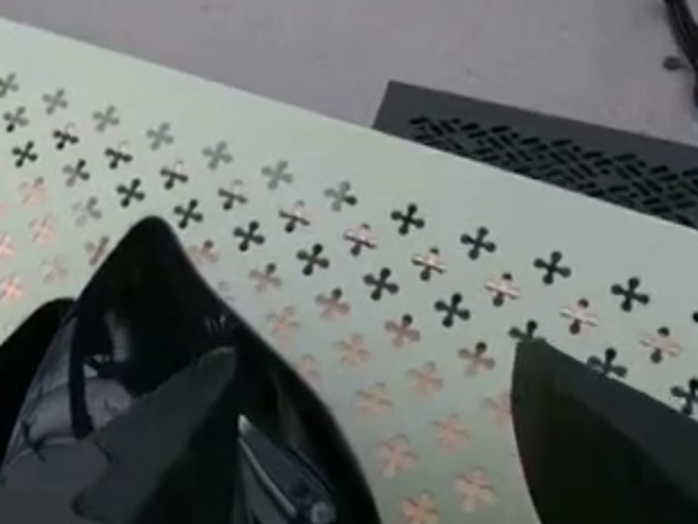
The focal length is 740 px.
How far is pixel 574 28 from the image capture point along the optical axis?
1373 mm

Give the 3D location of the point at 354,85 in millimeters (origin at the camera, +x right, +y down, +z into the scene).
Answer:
(8, -330, 1368)

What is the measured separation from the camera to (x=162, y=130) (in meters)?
0.18

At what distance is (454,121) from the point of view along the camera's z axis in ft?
2.18

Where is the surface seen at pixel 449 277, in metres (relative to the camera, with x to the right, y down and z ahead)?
(0.021, 0.003, 0.159)

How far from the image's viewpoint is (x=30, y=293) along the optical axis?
0.547ft

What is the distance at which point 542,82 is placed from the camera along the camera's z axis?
4.380ft

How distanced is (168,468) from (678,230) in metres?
0.13

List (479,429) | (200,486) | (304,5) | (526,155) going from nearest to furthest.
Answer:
(200,486)
(479,429)
(526,155)
(304,5)

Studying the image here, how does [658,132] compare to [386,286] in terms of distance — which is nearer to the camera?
[386,286]

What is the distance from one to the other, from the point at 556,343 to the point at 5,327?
121 millimetres

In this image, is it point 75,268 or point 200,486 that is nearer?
point 200,486

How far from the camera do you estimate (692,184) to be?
617mm

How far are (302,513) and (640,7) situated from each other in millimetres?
1462

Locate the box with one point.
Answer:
(481, 357)

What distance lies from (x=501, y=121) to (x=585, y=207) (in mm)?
517

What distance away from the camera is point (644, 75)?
132.1cm

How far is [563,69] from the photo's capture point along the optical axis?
52.81 inches

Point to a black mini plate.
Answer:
(361, 493)
